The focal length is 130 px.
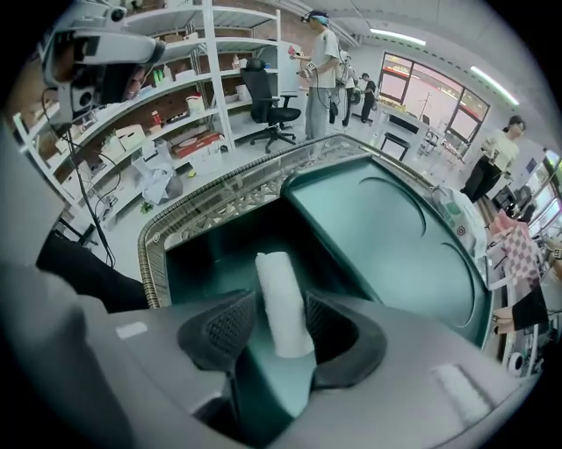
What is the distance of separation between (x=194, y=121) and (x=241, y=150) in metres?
0.84

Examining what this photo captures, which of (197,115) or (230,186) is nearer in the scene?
(230,186)

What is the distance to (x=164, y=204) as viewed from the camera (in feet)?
3.50

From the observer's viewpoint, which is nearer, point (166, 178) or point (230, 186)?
point (230, 186)

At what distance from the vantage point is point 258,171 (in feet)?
0.84

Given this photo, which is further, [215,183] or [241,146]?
[241,146]

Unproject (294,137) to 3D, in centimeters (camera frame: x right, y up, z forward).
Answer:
(21.0, 136.0, 183.9)

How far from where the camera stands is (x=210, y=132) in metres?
1.46

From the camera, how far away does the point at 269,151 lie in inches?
61.77

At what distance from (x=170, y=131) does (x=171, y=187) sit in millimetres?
974

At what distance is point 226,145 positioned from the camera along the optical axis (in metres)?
1.52

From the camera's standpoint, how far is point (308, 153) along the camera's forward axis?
302 mm

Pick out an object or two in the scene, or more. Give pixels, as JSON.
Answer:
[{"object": "open box", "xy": [206, 255]}, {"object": "white roll", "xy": [277, 275]}]

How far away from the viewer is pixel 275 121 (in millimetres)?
1307

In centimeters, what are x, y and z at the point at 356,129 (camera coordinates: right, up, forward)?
(183.7, 230.9, 254.2)

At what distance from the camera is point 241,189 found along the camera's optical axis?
0.24 m

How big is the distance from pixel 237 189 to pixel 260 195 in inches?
1.82

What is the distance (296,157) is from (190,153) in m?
1.68
